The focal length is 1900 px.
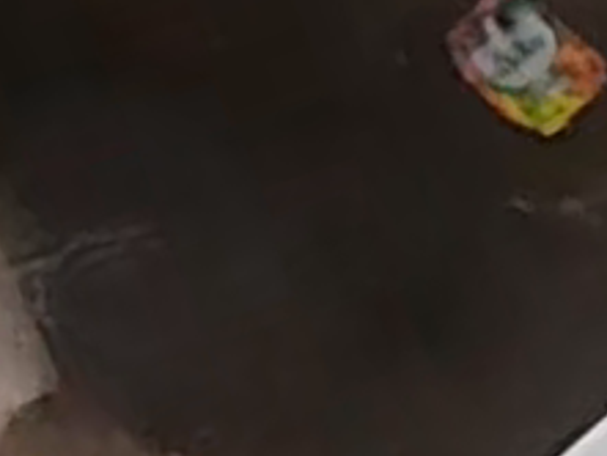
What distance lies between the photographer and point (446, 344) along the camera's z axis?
1522 mm

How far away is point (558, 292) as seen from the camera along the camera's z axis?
150.1 cm

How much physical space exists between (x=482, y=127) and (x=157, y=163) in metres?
0.271

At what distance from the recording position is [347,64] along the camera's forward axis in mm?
1628

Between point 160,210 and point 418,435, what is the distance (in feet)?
0.971

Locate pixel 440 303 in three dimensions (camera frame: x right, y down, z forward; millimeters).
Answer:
(110, 61, 1537)

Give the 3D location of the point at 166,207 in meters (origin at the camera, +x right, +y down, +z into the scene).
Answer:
(-0.112, -0.017, 1.600)

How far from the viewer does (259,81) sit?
1636 millimetres

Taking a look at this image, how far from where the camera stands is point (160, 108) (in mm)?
1633

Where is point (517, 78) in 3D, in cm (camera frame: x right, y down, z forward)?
(17.6, -12.4, 156.6)

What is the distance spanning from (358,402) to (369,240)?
139 millimetres

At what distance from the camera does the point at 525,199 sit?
1522 millimetres

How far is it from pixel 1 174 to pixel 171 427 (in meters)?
0.256

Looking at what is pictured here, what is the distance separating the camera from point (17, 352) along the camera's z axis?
4.880 feet

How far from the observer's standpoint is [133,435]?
1514 millimetres

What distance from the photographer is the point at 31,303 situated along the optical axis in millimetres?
1547

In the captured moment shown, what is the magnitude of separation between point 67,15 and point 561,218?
0.461 m
